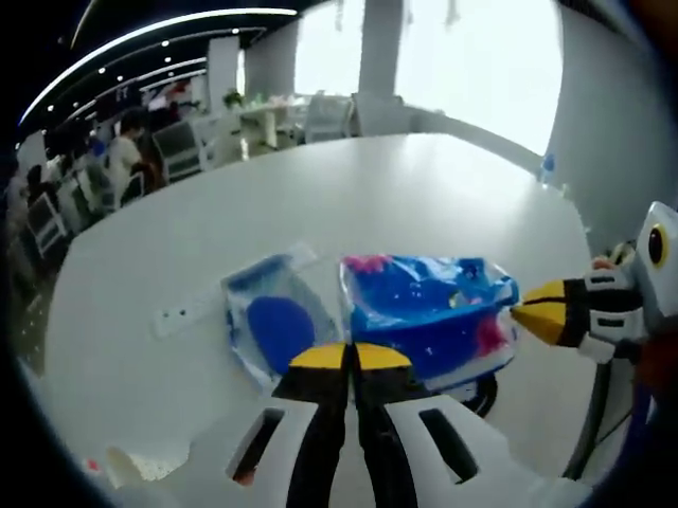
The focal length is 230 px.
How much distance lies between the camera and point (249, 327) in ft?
0.82

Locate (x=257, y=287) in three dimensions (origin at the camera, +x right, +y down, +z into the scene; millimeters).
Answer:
(-126, 55, 292)

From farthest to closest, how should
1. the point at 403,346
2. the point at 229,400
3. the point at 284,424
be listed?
the point at 229,400 → the point at 403,346 → the point at 284,424

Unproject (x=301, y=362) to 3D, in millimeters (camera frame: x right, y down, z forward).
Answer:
(-20, 50, 87)

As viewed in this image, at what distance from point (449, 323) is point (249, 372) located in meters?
0.21

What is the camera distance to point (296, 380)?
75mm

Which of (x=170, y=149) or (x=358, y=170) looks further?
(x=170, y=149)

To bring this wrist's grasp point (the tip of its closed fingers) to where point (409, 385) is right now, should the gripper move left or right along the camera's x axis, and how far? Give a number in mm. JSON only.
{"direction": "right", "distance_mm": 25}

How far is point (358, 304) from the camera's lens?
4.98 inches

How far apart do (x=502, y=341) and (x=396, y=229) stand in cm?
34.4

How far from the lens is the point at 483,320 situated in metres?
0.12

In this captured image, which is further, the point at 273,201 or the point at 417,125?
the point at 417,125

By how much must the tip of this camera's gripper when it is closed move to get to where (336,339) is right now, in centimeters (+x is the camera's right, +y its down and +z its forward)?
(-1.2, 5.8, 12.7)

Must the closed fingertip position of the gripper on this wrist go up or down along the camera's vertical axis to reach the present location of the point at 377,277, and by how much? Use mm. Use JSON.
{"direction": "up", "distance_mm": 31}

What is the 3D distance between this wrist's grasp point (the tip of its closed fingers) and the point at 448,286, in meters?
0.08

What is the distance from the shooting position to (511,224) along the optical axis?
0.52m

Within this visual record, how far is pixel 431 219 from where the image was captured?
490 mm

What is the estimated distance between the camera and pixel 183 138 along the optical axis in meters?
1.35

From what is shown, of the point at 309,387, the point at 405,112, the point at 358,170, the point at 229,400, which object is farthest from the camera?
the point at 405,112

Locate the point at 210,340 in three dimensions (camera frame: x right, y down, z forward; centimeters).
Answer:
(-18.1, 12.1, 23.6)

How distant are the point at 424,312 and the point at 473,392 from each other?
0.614 feet

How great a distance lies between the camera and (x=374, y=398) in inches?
2.50

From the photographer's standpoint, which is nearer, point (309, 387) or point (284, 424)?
point (284, 424)

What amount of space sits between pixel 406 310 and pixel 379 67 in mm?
2925

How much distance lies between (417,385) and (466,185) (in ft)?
2.53

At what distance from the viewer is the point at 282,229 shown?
42.5 cm

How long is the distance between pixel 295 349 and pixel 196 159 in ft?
6.73
